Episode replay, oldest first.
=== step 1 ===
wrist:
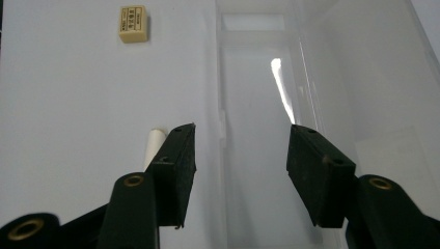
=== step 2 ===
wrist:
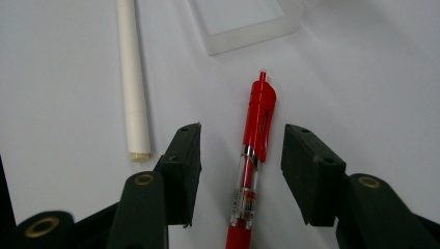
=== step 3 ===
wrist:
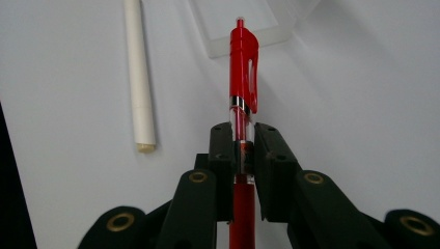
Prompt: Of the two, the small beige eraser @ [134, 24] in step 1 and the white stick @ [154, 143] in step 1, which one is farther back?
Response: the small beige eraser

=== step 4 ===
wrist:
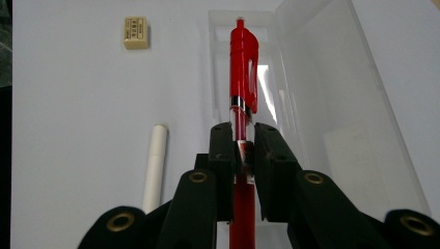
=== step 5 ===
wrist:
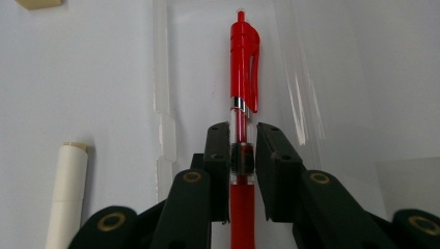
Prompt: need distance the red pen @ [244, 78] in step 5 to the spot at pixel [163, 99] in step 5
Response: They're about 5.3 cm apart.

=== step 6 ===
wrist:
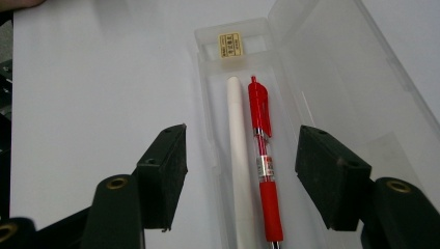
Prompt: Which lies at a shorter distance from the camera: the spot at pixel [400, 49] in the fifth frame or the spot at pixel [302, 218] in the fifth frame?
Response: The spot at pixel [302, 218] in the fifth frame is closer to the camera.

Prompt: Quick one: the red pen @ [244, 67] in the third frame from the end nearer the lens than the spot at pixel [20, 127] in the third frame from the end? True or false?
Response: True.

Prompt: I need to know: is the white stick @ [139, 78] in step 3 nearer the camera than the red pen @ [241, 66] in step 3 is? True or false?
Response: False.

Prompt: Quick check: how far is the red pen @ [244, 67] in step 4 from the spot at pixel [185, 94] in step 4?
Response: Estimated: 12.9 cm.

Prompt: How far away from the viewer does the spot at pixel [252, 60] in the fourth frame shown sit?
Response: The spot at pixel [252, 60] in the fourth frame shown sits about 10.6 cm away.

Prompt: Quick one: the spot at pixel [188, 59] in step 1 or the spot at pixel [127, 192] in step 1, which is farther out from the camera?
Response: It would be the spot at pixel [188, 59] in step 1.

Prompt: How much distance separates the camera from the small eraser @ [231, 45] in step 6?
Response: Somewhere near 21.4 cm.

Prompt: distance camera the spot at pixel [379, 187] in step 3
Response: That's 14.1 cm.

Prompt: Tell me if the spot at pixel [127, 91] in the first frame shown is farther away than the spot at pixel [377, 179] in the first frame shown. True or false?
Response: True.

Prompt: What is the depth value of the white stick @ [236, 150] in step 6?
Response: 18.1 cm, roughly.

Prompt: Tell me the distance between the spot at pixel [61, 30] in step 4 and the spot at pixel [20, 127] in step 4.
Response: They're about 11.0 cm apart.

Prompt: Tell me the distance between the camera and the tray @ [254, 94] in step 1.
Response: Its depth is about 19.3 cm.

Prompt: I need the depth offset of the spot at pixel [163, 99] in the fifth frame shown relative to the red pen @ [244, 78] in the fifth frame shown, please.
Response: Roughly 3.2 cm farther from the camera.

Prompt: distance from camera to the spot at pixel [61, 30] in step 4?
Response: Roughly 23.8 cm from the viewpoint.

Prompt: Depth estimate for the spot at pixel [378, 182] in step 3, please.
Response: Approximately 14.2 cm.

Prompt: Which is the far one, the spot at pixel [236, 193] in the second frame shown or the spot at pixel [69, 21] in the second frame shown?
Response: It's the spot at pixel [69, 21] in the second frame shown.

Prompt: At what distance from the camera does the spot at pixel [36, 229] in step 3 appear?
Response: I'd estimate 13.2 cm.

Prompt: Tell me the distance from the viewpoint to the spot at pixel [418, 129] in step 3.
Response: About 15.6 cm.

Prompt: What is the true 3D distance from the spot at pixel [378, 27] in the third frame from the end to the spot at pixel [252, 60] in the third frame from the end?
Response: Estimated: 26.3 cm.

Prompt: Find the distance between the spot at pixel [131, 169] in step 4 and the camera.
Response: Maybe 19.1 cm.

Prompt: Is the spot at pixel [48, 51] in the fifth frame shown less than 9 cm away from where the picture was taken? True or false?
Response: False.

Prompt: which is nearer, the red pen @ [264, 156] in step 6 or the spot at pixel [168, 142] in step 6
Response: The spot at pixel [168, 142] in step 6 is in front.

